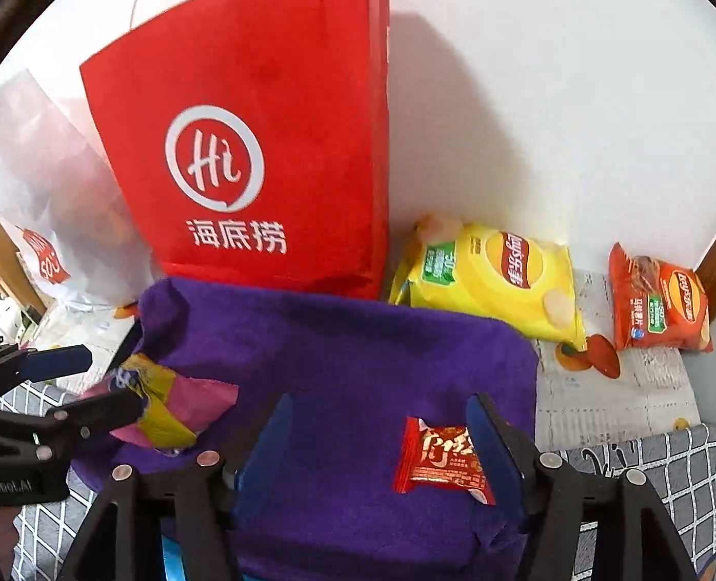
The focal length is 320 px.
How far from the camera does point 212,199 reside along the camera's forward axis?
21.1cm

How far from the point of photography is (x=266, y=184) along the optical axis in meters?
0.193

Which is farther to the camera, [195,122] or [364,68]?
[195,122]

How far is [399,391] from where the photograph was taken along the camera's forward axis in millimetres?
226

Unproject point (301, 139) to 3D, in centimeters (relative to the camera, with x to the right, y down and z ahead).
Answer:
(-3.3, -8.6, 16.4)

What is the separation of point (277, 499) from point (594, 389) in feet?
0.909

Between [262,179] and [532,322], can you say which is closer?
[262,179]

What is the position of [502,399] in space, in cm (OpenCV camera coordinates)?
(10.0, 7.5, 19.3)

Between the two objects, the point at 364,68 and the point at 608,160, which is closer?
the point at 364,68

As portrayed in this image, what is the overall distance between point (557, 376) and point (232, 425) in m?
0.273

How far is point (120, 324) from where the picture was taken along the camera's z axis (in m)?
0.290

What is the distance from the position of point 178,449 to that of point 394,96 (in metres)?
0.323

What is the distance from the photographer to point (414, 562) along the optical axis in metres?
0.137

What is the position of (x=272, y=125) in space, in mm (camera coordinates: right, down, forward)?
(-50, -95, 160)

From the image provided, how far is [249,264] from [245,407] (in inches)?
4.55

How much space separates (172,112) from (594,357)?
0.404 metres

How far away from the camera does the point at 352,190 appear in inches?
7.25

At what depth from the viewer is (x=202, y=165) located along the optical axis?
190 mm

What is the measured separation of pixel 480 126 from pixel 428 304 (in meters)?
0.166

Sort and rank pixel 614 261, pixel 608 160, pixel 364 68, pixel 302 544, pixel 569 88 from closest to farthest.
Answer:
pixel 364 68 → pixel 302 544 → pixel 569 88 → pixel 608 160 → pixel 614 261

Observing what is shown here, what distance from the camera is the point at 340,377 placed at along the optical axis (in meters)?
0.237

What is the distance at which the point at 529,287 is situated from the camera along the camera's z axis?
25.1 cm

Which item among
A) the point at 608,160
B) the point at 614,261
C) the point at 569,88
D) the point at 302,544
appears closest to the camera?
the point at 302,544
